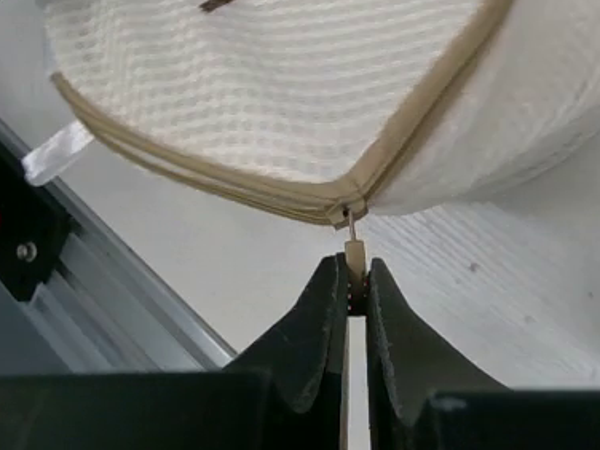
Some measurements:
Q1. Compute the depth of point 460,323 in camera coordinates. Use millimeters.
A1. 279mm

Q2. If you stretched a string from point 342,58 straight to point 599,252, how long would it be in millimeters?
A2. 145mm

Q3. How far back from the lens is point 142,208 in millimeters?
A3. 398mm

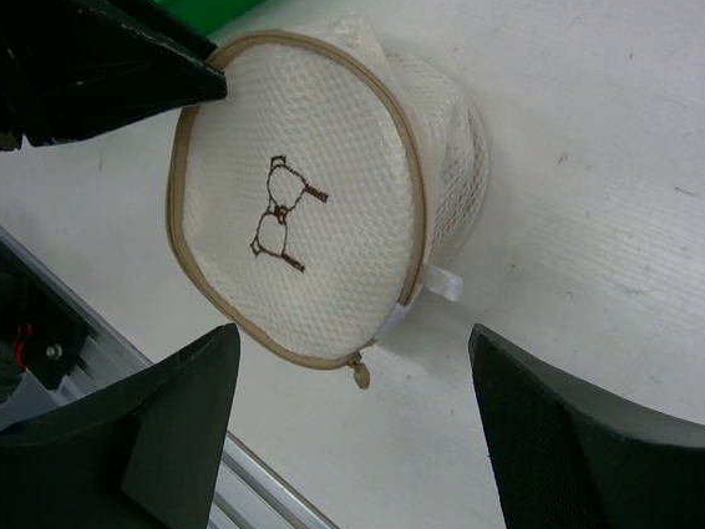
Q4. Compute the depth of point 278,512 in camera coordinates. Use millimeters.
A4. 333mm

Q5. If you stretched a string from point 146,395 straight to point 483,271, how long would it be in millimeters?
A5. 232mm

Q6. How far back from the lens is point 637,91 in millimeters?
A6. 265mm

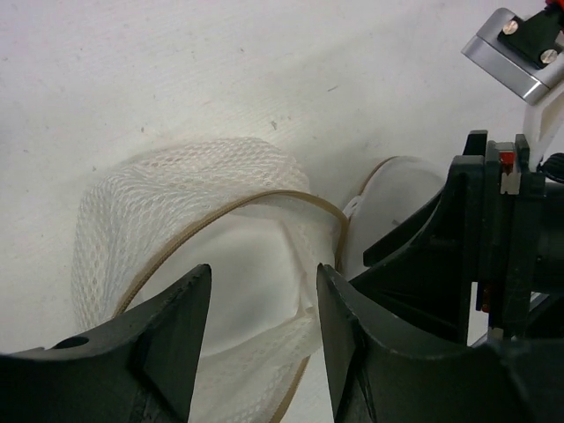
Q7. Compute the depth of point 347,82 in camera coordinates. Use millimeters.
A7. 301mm

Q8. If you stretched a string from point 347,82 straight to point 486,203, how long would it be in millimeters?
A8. 197mm

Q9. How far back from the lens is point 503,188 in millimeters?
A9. 139mm

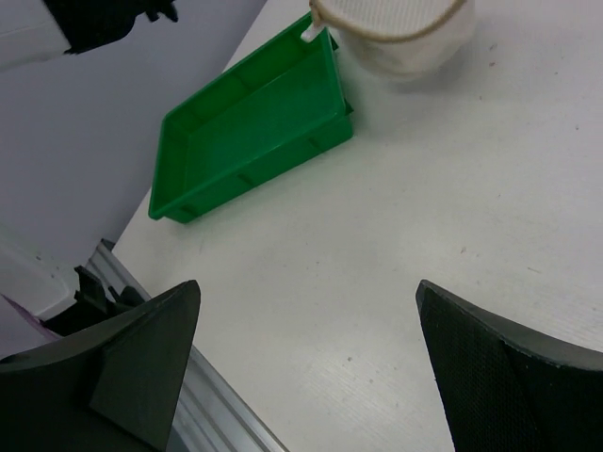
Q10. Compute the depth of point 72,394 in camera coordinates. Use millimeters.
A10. 71mm

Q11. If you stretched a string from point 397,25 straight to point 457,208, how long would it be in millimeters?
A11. 185mm

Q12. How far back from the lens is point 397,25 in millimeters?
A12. 328mm

